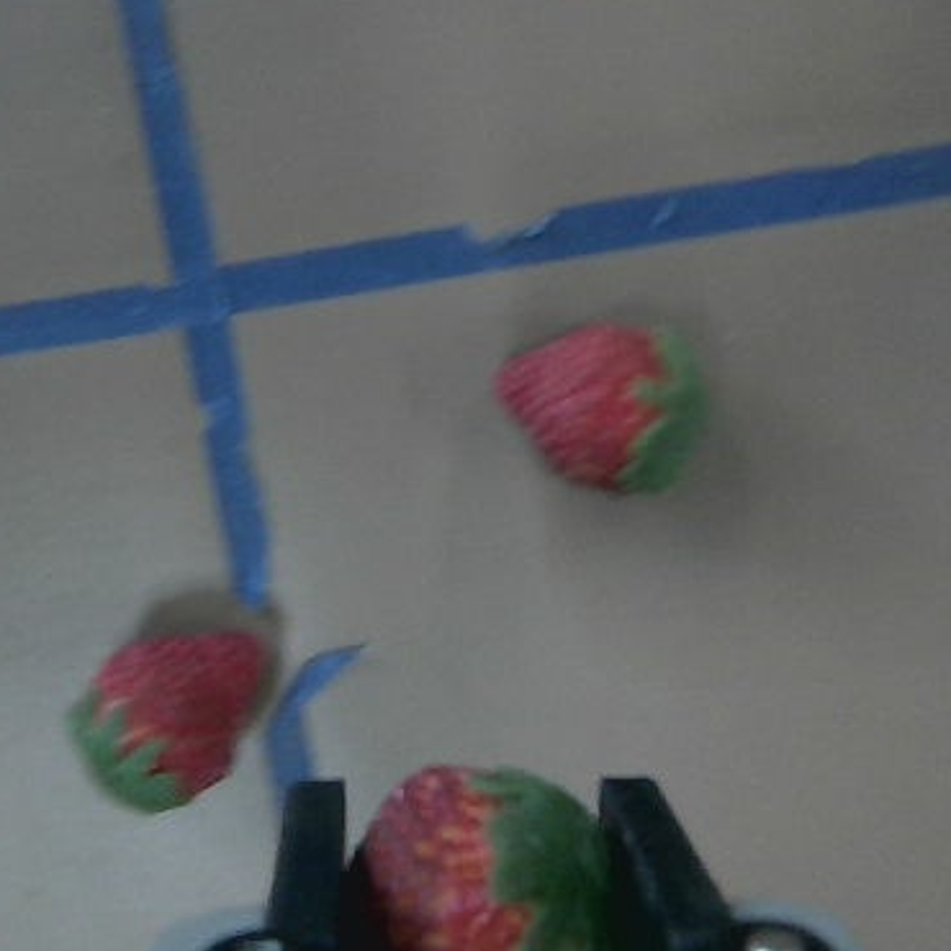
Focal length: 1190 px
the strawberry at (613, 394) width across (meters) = 0.031
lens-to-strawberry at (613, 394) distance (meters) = 0.214
